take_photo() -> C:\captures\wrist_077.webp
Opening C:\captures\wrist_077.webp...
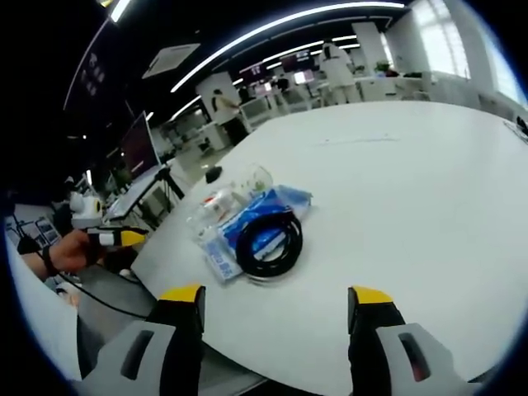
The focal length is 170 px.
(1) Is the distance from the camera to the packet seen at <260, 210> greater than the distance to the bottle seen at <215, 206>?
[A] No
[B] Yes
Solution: [A] No
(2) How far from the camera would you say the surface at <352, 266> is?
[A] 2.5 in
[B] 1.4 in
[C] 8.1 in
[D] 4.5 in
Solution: [C] 8.1 in
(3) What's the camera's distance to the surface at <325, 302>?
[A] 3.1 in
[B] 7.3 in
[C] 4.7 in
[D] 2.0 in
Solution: [B] 7.3 in
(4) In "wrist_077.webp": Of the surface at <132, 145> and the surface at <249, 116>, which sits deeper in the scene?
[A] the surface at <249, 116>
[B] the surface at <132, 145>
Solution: [A] the surface at <249, 116>
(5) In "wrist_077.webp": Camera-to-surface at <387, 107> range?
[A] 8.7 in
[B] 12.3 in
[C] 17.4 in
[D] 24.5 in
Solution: [D] 24.5 in
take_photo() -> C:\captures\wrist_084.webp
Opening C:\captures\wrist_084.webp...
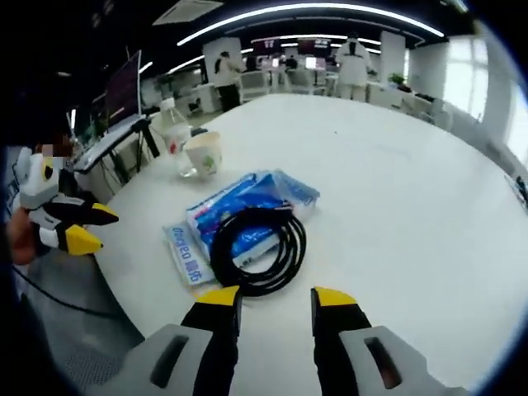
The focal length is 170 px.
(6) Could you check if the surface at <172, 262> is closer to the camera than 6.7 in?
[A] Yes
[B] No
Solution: [B] No
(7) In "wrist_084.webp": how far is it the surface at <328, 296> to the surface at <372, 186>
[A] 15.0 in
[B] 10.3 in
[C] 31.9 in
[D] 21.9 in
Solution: [B] 10.3 in
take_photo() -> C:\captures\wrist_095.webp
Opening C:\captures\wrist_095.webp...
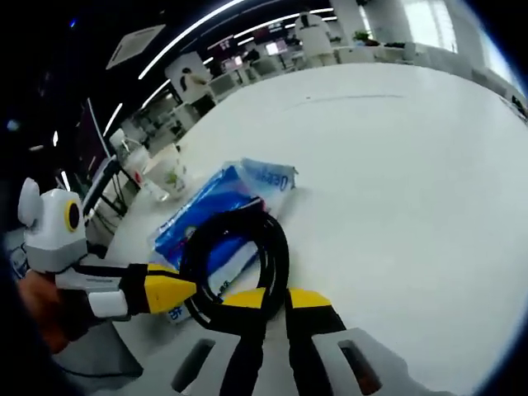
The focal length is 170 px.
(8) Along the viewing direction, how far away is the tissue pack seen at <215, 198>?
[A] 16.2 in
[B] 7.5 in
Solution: [B] 7.5 in
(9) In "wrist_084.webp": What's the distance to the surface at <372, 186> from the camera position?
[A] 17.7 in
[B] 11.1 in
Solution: [B] 11.1 in
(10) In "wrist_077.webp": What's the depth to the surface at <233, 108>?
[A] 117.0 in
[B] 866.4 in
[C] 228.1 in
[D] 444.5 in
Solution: [A] 117.0 in
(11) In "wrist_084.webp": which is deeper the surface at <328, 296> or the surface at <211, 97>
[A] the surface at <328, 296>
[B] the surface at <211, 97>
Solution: [B] the surface at <211, 97>
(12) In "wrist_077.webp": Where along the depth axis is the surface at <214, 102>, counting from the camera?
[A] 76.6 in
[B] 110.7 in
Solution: [B] 110.7 in
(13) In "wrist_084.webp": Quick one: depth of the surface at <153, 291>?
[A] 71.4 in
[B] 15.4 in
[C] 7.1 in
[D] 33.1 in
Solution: [C] 7.1 in
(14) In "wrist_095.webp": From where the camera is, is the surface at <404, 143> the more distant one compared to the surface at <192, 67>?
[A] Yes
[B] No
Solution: [B] No
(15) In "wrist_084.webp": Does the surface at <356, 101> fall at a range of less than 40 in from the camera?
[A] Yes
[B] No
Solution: [B] No
